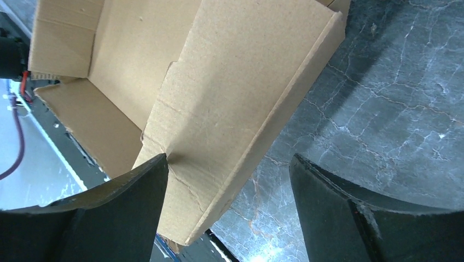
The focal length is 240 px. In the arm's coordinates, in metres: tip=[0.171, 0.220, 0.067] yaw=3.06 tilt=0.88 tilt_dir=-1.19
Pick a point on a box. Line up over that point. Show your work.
Box: pixel (193, 71)
Spot straight below the gripper: (228, 158)
Offset right in the picture ≈ -0.009 m
Offset up in the picture ≈ 0.051 m
Picture right, in the arm's axes = (cos(yaw), sin(yaw)) = (cos(3.06), sin(3.06)) = (-0.997, 0.082)
Picture up, in the arm's axes = (-sin(yaw), cos(yaw)) = (-0.082, -0.997)
Move = offset right * picture right + offset up * picture up = -0.009 * (-0.997, 0.082) + 0.051 * (-0.082, -0.997) = (0.005, -0.052) m
New position = tip + move = (0.171, 0.220) + (0.005, -0.052) = (0.176, 0.168) m
Length of the move = sqrt(0.005^2 + (-0.052)^2) = 0.052 m
Lined up before the move (within 0.02 m)? 0.052 >= 0.02, so no
